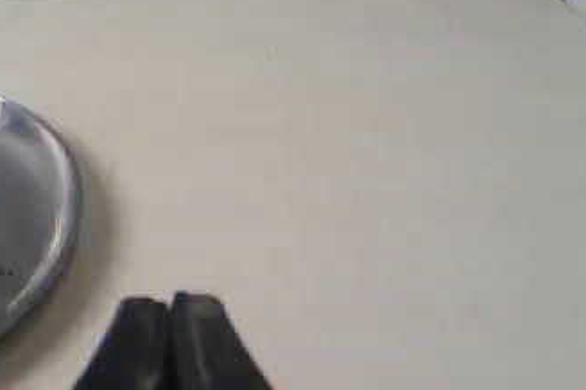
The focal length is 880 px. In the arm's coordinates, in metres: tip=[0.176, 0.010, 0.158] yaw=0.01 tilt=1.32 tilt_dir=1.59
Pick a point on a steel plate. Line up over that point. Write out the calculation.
Steel plate: at (36, 251)
Spot straight below the gripper: below the picture
Offset right in the picture ~ -0.060 m
Offset up in the picture ~ 0.214 m
Picture right, in the arm's axes = (cos(yaw), sin(yaw)) = (cos(0.01), sin(0.01)) = (1.000, 0.010)
Picture up, in the arm's axes = (-sin(yaw), cos(yaw)) = (-0.010, 1.000)
Move = offset right * picture right + offset up * picture up = -0.060 * (1.000, 0.010) + 0.214 * (-0.010, 1.000) = (-0.062, 0.213) m
New position = tip + move = (0.176, 0.010) + (-0.062, 0.213) = (0.114, 0.223) m
Length of the move = sqrt((-0.062)**2 + 0.213**2) = 0.222 m
Lined up before moving (within 0.02 m)? 0.222 >= 0.02, so no
